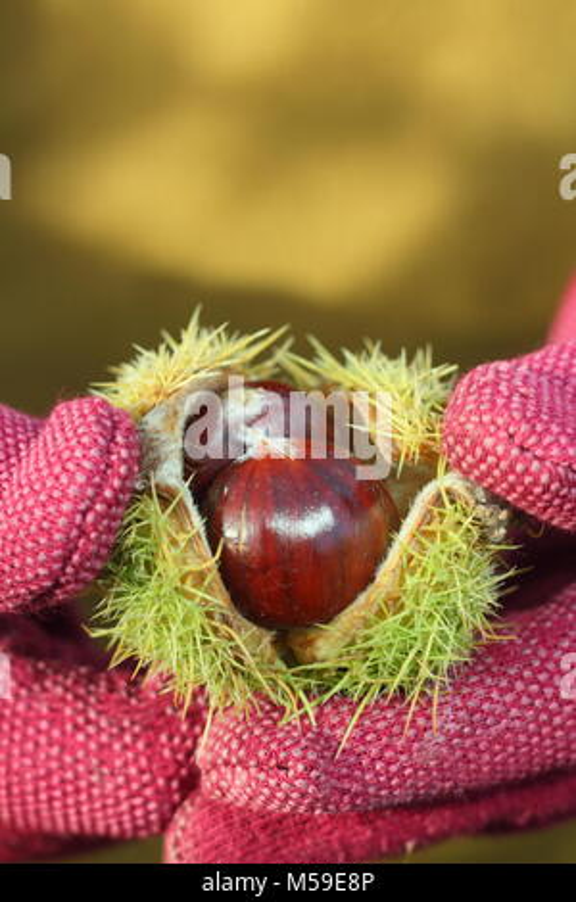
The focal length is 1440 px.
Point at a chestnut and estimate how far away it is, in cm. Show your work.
Position in the image: (296, 534)
Endpoints: (208, 534), (398, 524)
Apparent span = √((398 − 208)² + (534 − 524)²) = 190 px
True span ≈ 2.8 cm
Depth = focal length × true span ÷ apparent span = 1440 × 2.8 ÷ 190 = 21.2 cm
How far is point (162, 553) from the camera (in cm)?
21.1
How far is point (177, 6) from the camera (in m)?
0.282
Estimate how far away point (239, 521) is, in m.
0.211
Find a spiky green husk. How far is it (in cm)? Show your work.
Position in the image: (189, 607)
Endpoints: (100, 388), (492, 626)
Apparent span = √((492 − 100)² + (626 − 388)²) = 459 px
True span ≈ 6.8 cm
Depth = focal length × true span ÷ apparent span = 1440 × 6.8 ÷ 459 = 21.3 cm
